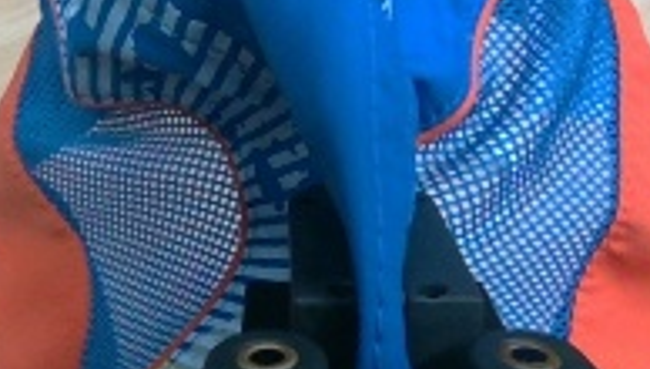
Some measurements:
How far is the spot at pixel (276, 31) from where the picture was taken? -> The spot at pixel (276, 31) sits about 9.5 cm away.
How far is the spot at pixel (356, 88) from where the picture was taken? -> The spot at pixel (356, 88) sits about 9.0 cm away.
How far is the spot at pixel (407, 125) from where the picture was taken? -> The spot at pixel (407, 125) sits about 9.8 cm away.
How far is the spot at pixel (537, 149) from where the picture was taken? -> The spot at pixel (537, 149) sits about 13.7 cm away.
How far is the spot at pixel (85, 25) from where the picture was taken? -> The spot at pixel (85, 25) sits about 12.9 cm away.
